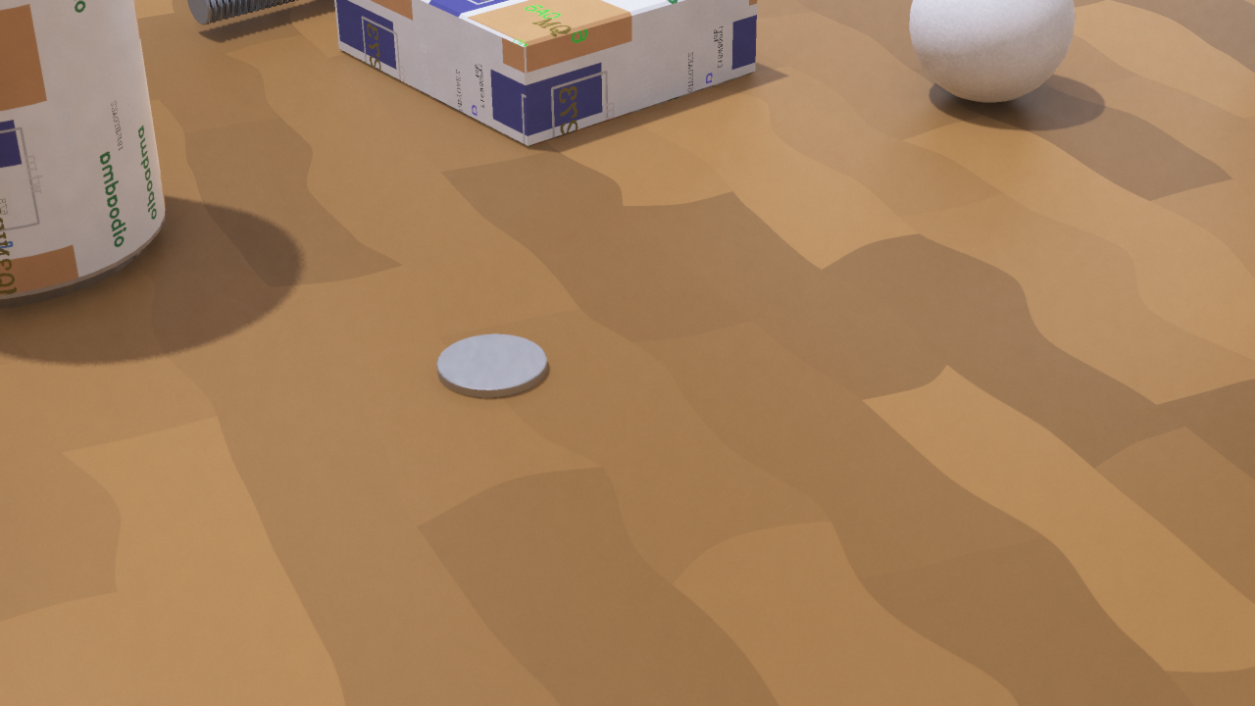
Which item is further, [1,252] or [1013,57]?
[1013,57]

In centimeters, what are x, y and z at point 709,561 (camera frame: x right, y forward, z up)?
(1.3, 29.5, -3.3)

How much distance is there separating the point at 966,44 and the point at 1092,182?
0.047 metres

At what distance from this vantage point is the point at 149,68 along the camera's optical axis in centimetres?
48.5

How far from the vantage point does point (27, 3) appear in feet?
1.124

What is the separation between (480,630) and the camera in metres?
0.281

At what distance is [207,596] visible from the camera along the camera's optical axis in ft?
0.947

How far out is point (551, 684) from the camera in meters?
0.270

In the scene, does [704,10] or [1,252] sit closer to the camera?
[1,252]

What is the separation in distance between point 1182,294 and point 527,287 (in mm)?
133

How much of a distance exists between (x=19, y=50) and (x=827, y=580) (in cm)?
18.1

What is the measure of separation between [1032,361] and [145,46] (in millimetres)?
269

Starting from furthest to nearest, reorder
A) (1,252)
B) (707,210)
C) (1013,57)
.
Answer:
1. (1013,57)
2. (707,210)
3. (1,252)

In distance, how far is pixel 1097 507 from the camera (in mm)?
307

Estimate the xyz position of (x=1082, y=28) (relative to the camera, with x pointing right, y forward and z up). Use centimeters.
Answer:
(12.4, 50.3, 8.8)

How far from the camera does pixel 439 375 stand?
344 millimetres

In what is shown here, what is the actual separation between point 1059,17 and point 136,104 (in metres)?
0.214

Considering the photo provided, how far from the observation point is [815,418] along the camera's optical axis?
33.2 centimetres

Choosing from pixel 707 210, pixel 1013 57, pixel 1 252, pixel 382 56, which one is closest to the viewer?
pixel 1 252

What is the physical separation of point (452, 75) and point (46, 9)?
0.126 m

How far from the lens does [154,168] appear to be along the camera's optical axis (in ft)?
1.272

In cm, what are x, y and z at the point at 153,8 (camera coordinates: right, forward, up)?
(-13.5, 52.5, 9.8)
